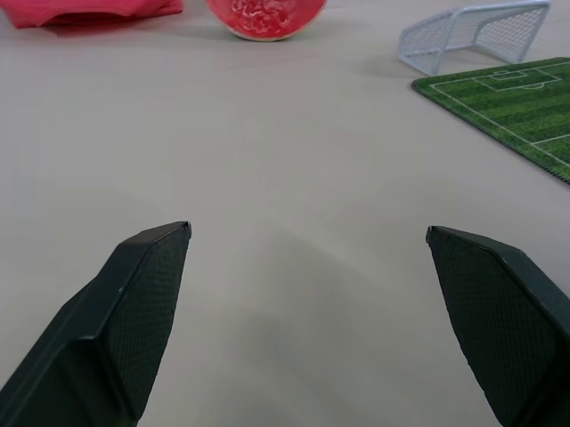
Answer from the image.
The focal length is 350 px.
[INFO] depth to the point at x=381, y=69: 333 mm.
[INFO] camera-to-point at x=131, y=267 distance: 67 mm.
[INFO] the point at x=139, y=381 distance from viewpoint: 67 mm.
[INFO] the point at x=552, y=149 depth (from camera): 225 mm.
[INFO] est. distance the point at x=64, y=310 to the point at x=381, y=69: 340 mm.
